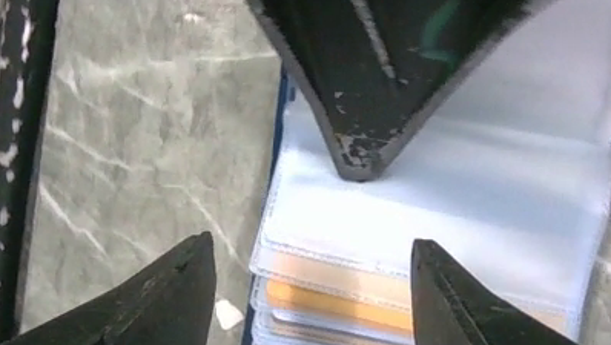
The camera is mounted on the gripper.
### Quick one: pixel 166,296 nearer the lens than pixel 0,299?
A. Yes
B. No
A

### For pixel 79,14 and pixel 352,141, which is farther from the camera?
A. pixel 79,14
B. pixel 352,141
A

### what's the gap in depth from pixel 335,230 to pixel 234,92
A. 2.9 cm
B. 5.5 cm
A

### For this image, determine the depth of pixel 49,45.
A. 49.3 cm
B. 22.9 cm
B

